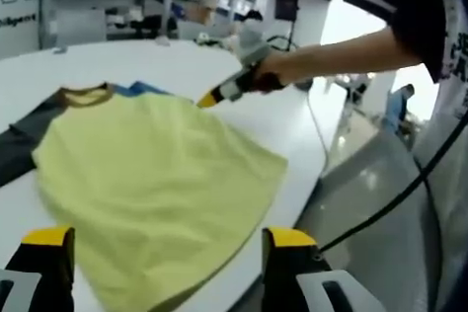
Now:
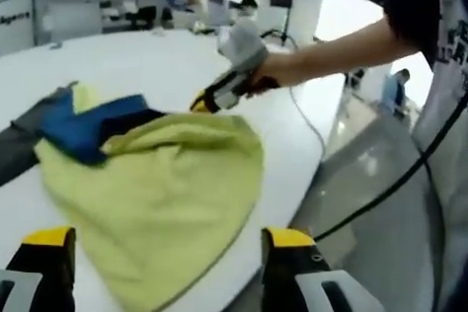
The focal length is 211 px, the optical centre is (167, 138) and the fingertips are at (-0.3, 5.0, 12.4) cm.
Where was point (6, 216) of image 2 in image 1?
[2, 218]
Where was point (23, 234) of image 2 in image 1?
[21, 234]
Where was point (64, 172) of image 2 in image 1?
[61, 177]
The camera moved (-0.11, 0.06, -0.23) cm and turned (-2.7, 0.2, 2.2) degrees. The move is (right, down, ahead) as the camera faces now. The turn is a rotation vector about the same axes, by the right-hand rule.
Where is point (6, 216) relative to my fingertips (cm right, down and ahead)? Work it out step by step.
Match in image 1: (2, 218)
Lens distortion: too large to triangulate
Depth ≈ 18.5 cm
Right of the camera ≈ -19.4 cm
Down from the camera ≈ 9.4 cm
Offset = (right, down, depth) - fingertips = (-19.4, 9.4, 18.5) - (-0.3, 5.0, 12.4) = (-19.1, 4.4, 6.1) cm
Between the fingers? no
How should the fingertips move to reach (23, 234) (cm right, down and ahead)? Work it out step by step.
Match in image 1: (21, 234)
Lens distortion: too large to triangulate
Depth ≈ 17.5 cm
Right of the camera ≈ -16.1 cm
Down from the camera ≈ 10.6 cm
Offset = (right, down, depth) - fingertips = (-16.1, 10.6, 17.5) - (-0.3, 5.0, 12.4) = (-15.8, 5.6, 5.1) cm
Between the fingers? no
